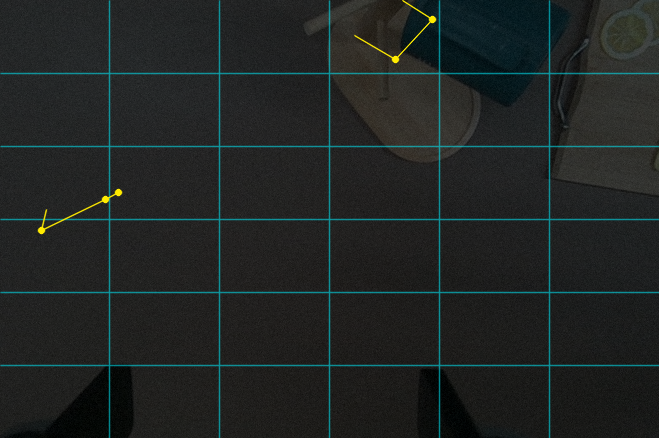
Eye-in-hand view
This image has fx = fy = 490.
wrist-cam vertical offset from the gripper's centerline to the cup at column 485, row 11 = 183mm up
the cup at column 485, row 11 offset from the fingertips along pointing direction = 179mm
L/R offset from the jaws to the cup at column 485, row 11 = 130mm right
